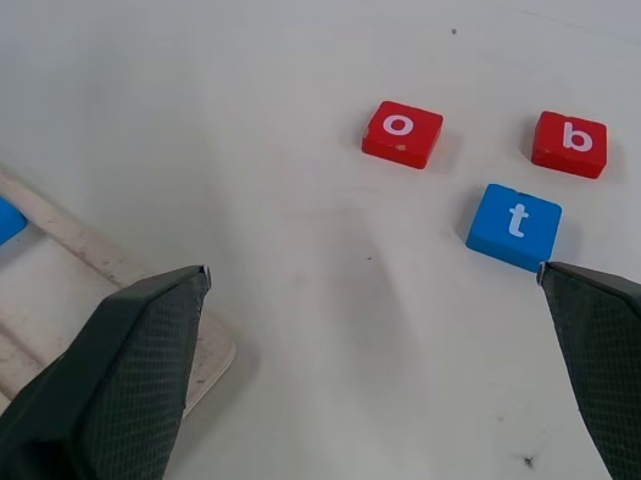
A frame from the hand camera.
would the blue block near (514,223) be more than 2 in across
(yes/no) No.
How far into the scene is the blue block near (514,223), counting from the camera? About 7.4 in.
